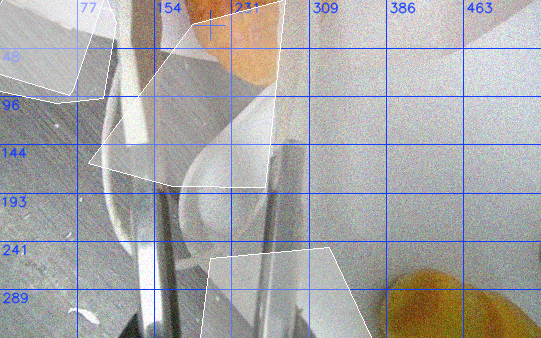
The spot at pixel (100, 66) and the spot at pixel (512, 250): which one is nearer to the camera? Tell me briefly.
The spot at pixel (100, 66), I think.
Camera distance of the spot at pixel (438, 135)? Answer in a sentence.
Its depth is about 192 mm.
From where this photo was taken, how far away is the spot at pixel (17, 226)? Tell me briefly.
128 mm or so.
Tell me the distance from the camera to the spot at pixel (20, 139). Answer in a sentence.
The camera is 127 mm from the spot at pixel (20, 139).
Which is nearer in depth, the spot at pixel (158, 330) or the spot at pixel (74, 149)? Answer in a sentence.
The closer one is the spot at pixel (158, 330).
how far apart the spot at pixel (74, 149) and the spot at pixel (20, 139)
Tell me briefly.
Best guess: 25 mm.
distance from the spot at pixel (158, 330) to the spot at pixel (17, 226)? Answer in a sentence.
It comes to 116 mm.
